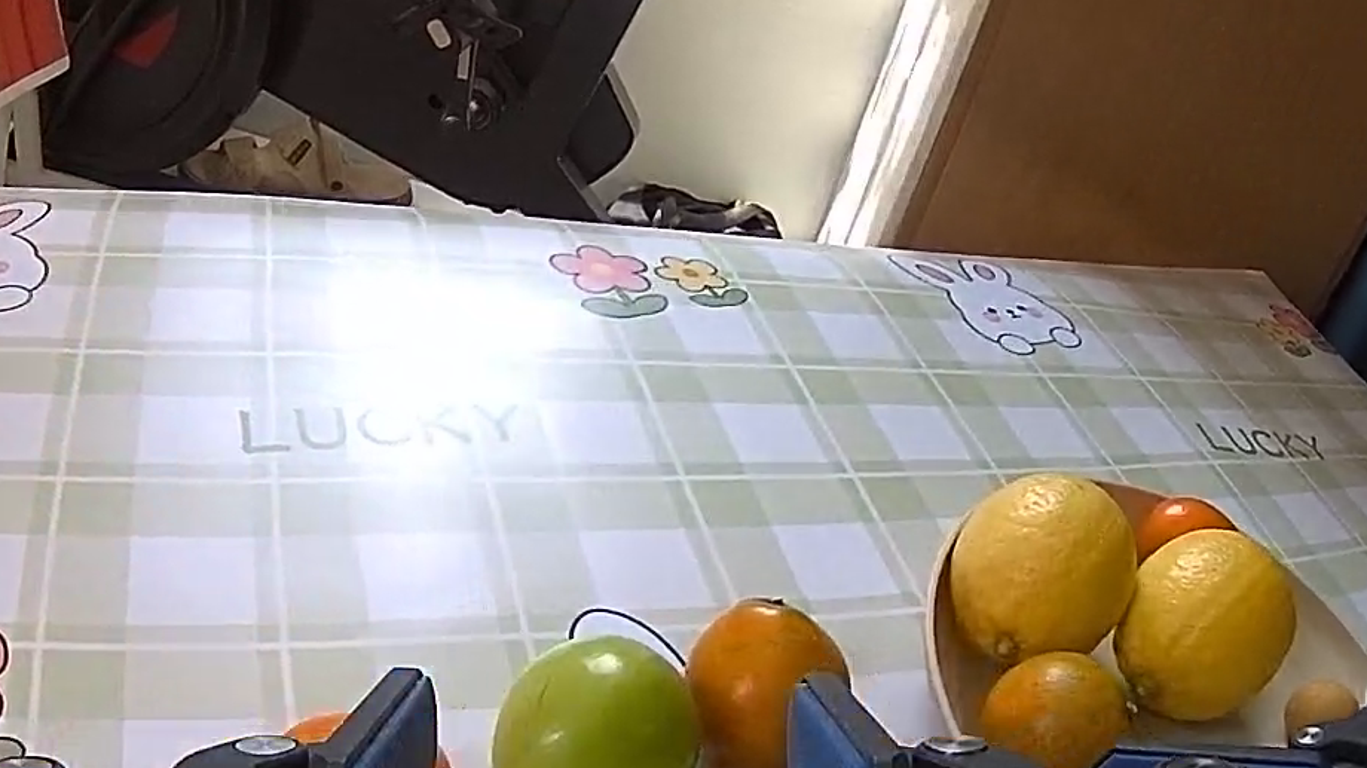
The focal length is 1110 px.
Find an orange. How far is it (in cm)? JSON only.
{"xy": [748, 666], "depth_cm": 25.7}
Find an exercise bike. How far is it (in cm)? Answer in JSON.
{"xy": [483, 83], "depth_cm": 104.8}
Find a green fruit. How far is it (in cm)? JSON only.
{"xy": [599, 733], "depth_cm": 23.2}
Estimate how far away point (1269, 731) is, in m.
0.32
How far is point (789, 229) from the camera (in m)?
1.37
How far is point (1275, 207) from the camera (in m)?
0.64
